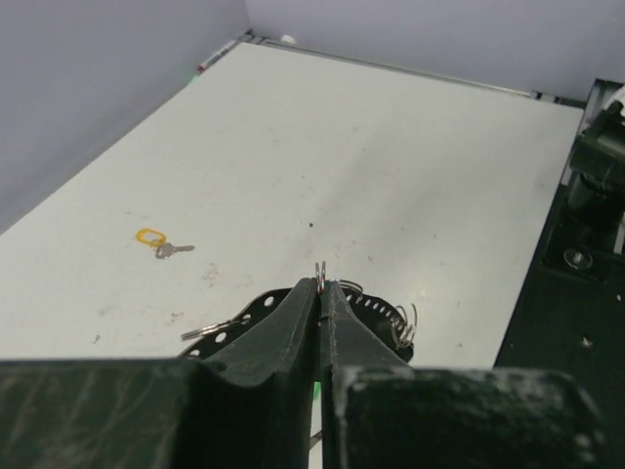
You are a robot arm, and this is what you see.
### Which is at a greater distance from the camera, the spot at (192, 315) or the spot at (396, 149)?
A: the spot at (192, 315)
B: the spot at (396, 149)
B

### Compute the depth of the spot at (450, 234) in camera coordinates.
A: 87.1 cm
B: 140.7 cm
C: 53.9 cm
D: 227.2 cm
C

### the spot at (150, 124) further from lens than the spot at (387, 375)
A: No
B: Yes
B

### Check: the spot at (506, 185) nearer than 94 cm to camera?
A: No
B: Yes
B

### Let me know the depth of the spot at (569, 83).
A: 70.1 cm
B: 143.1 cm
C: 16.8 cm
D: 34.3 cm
A

